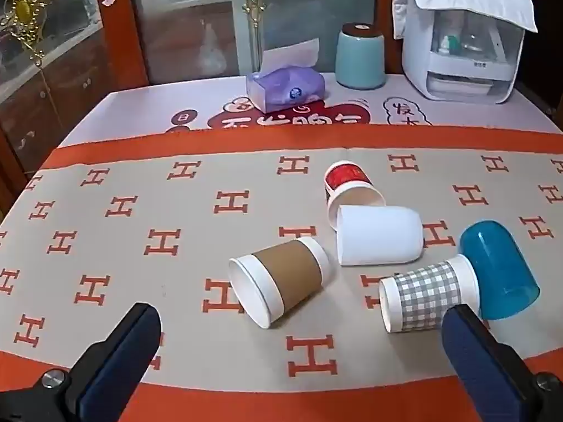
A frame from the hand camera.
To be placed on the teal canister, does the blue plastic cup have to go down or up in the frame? up
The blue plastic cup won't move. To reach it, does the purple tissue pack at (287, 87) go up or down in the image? down
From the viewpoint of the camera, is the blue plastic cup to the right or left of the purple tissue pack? right
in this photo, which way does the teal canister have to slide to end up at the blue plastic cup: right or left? right
